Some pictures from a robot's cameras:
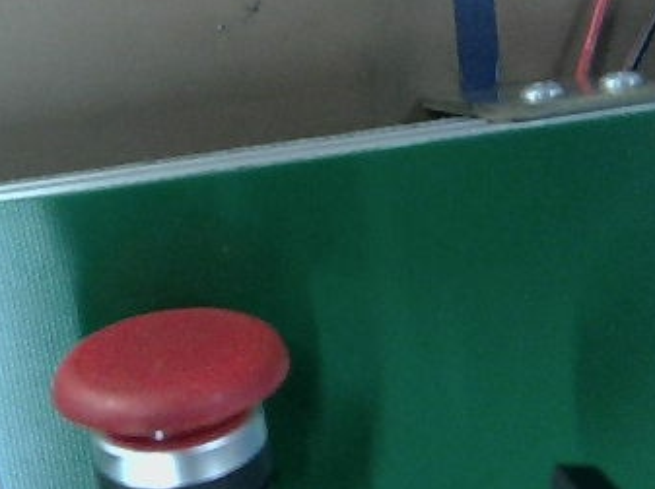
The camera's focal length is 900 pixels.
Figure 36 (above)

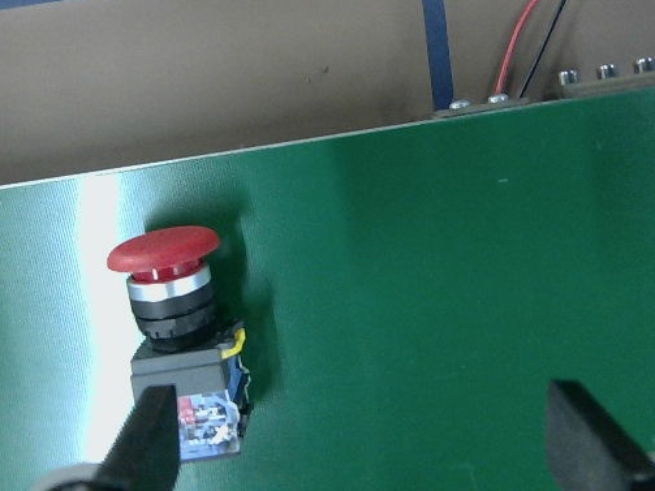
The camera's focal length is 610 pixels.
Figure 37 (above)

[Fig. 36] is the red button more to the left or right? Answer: left
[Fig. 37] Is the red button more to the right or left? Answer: left
